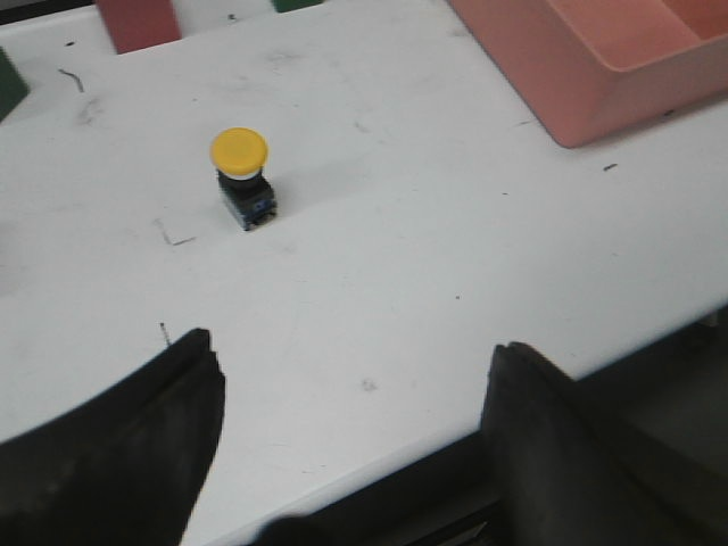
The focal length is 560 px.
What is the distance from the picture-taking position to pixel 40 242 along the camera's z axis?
40.8cm

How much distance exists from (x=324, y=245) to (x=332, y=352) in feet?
0.278

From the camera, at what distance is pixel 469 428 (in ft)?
1.220

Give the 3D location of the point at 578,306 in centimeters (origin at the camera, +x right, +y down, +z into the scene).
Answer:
(16.0, 4.4, 41.8)

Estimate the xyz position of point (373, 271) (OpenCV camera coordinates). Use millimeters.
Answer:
(7, 18, 418)

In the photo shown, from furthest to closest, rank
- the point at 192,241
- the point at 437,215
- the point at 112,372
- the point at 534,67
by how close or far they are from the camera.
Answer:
the point at 534,67
the point at 437,215
the point at 192,241
the point at 112,372

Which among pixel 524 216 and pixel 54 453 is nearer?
pixel 54 453

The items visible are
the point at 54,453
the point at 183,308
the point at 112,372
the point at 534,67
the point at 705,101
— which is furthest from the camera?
the point at 705,101

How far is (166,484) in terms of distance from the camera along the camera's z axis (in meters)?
0.091

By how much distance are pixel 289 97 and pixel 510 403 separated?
430 millimetres

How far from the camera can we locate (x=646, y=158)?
49.1cm

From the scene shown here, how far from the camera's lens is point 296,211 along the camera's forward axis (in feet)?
1.438

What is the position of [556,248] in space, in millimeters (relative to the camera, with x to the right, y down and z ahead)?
(151, 1, 441)

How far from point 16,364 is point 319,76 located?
12.93 inches

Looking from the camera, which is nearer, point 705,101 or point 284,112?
point 284,112

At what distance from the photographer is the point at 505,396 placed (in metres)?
0.110

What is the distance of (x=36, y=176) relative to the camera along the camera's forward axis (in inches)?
17.08

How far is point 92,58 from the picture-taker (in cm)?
49.5

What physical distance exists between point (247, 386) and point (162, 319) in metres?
0.077

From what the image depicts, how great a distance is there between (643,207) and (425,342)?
0.225 m

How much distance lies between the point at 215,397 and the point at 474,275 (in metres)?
0.333

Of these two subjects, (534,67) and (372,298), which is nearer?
(372,298)

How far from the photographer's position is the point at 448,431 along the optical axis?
0.368 m
